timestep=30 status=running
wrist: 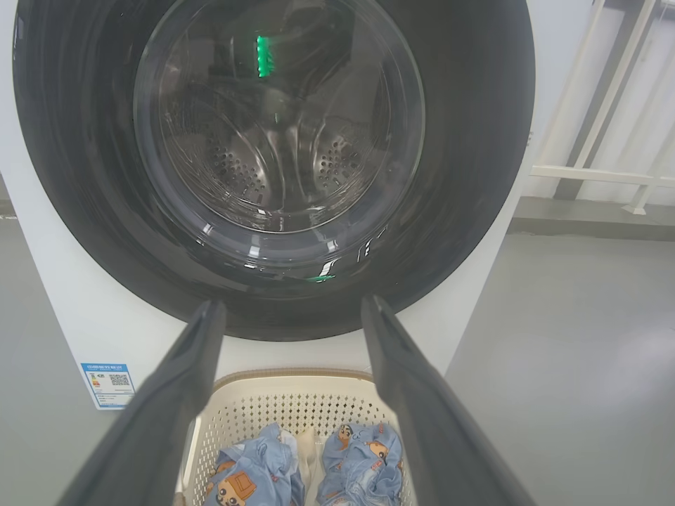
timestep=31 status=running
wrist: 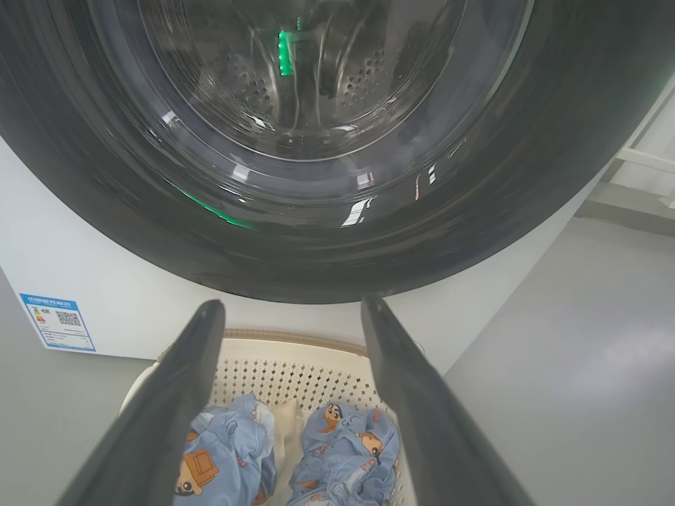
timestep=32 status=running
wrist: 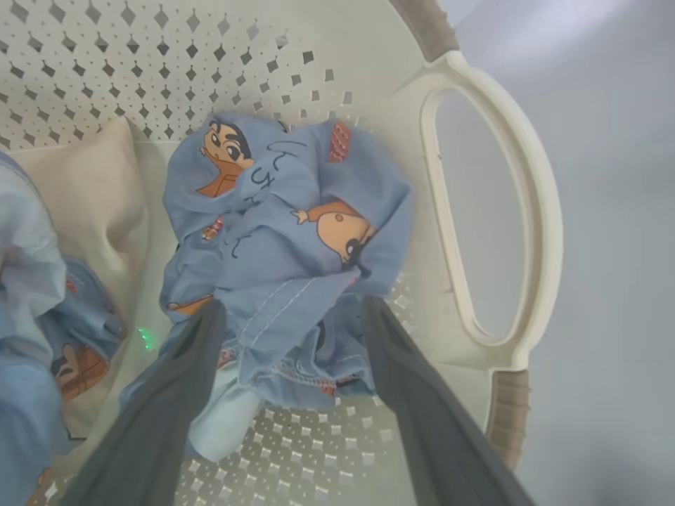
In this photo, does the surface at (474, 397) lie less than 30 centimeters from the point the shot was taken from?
yes
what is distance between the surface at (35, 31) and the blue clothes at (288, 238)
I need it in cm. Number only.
12.4
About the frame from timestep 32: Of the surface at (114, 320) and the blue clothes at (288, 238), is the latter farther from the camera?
no
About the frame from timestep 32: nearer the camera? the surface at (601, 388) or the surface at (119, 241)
surface at (119, 241)
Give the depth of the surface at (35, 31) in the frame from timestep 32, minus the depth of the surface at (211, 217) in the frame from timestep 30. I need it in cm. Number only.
-29.8
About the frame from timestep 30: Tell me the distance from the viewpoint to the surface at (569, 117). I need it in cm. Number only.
142.3
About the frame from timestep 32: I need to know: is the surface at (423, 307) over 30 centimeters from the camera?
no
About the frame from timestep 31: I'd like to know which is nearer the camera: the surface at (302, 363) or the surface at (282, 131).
surface at (282, 131)
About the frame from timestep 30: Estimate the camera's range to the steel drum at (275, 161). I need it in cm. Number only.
41.6
